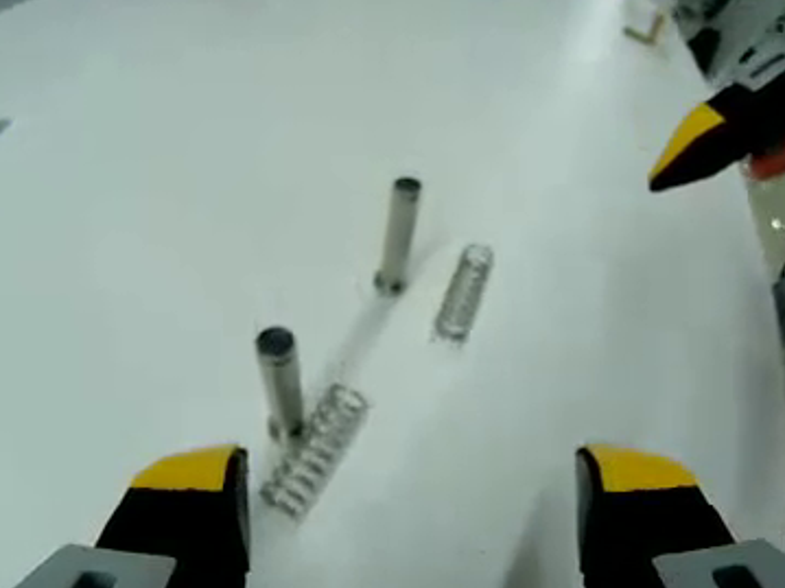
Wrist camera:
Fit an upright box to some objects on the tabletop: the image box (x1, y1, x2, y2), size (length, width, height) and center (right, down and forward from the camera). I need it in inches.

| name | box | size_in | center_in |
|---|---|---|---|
| silver metal cylinder | [256, 326, 304, 439] | [0.5, 0.4, 2.3] | [-1.3, 1.3, 5.6] |
| silver metal cylinder | [374, 177, 422, 295] | [0.5, 0.4, 2.2] | [0.1, -0.8, 7.7] |

